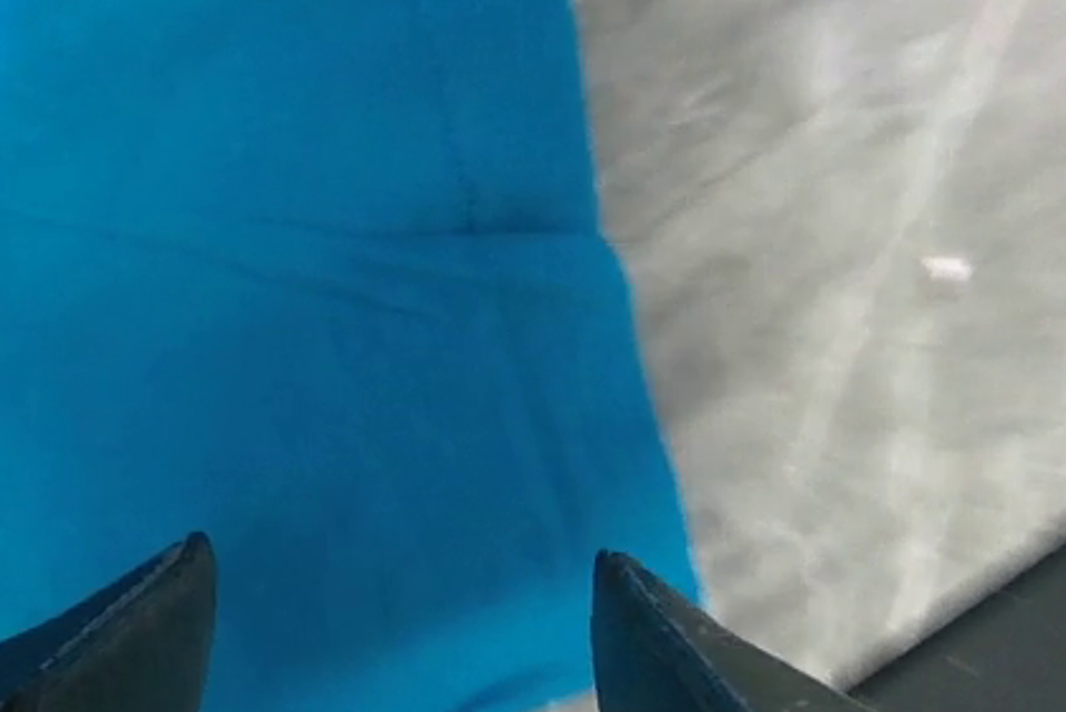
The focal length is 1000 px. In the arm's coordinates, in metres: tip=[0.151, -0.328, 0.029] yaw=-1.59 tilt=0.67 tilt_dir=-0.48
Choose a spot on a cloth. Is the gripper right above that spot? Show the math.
Cloth: at (115, 193)
Spot straight below the gripper: (369, 529)
Error right in the image ≈ -0.036 m
Error up in the image ≈ 0.054 m
Image right, in the arm's axes = (cos(yaw), sin(yaw)) = (cos(-1.59), sin(-1.59)) = (-0.019, -1.000)
Image up, in the arm's axes = (-sin(yaw), cos(yaw)) = (1.000, -0.019)
Move = error right · image right + error up · image up = -0.036 · (-0.019, -1.000) + 0.054 · (1.000, -0.019) = (0.055, 0.035) m
Target = tip + move = (0.151, -0.328) + (0.055, 0.035) = (0.206, -0.293) m
Length of the move = √(0.055² + 0.035²) = 0.065 m
Lined up (within 0.02 m)? 0.065 ≥ 0.02, so no
